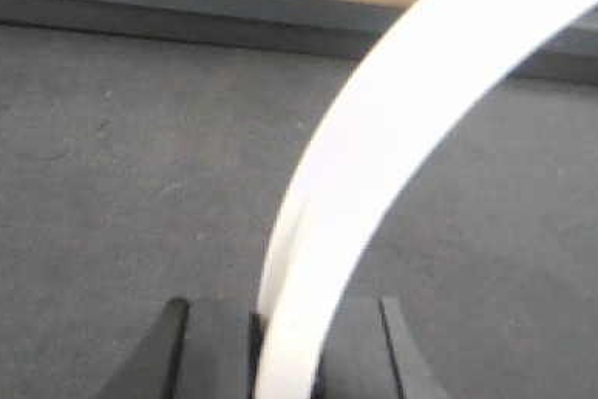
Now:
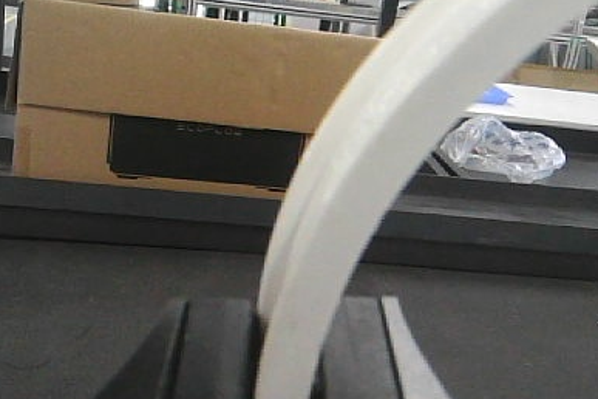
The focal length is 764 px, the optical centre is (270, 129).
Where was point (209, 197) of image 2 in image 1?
out of view
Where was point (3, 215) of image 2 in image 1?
[13, 1]
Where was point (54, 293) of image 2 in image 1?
[70, 84]
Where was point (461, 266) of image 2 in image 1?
hidden
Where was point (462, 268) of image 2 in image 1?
hidden
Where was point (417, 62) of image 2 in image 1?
moved
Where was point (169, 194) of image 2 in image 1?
out of view
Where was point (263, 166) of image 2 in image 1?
out of view
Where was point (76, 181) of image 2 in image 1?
out of view
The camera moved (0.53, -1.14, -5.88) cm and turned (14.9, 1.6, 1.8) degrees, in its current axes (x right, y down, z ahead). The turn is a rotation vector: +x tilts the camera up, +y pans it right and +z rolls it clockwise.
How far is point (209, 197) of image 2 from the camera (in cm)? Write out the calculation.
In image 1: out of view, so can't triangulate
Depth by eye ≈ 95.0 cm
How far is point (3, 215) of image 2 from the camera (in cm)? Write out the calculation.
In image 1: (13, 1)
Lens distortion: small
Corrected for the turn = (13, 1) rotated by (-14.9, -1.6, -1.8) degrees = (-10, 209)
Shift in x = -10 - 3 = -13 px
Pixels from centre = -10 - 270 = -280 px
Depth = (focal length * move right - pixels from centre * move ahead) / shift = (764 * 0.53 - (-280) * (-5.88)) / (-13) = (404.92 - 1646.4) / (-13) = -1241.48 / (-13) = 95.5 cm
